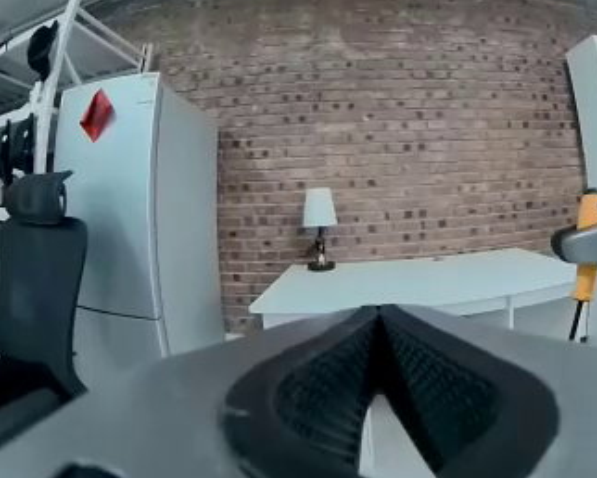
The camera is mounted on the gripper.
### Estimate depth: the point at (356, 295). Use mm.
I'd estimate 995 millimeters.

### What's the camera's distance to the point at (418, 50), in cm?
121.3 centimeters or so.

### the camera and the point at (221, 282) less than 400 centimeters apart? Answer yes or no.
Yes

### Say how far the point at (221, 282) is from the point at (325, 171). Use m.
~0.841 meters

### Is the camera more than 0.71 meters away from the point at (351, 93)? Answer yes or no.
Yes

